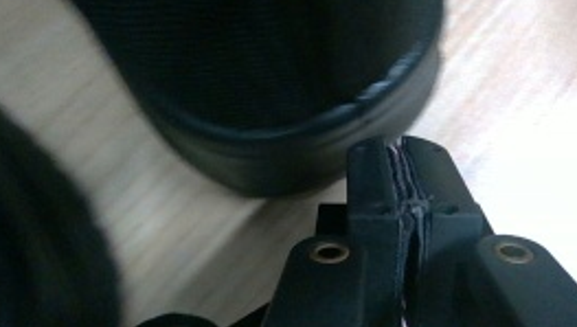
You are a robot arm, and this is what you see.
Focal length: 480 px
How much farther into the scene does pixel x=69, y=60 lie than pixel x=387, y=172?
Answer: 6.2 centimeters
How far is pixel x=428, y=233 from me, looking through this camera?
Answer: 7.6 centimeters
Estimate how far pixel x=84, y=167 lies from pixel x=464, y=95 in the physical scene.
Answer: 11.0 centimeters
In this photo, does pixel x=187, y=213 lie less than 6 centimeters from the point the shot was taken from?
Answer: nope
Looking at this photo, what's the depth of pixel x=466, y=16?
Answer: 14.2 centimeters
How far back from the lens is pixel x=464, y=95?
Answer: 13.6 centimeters
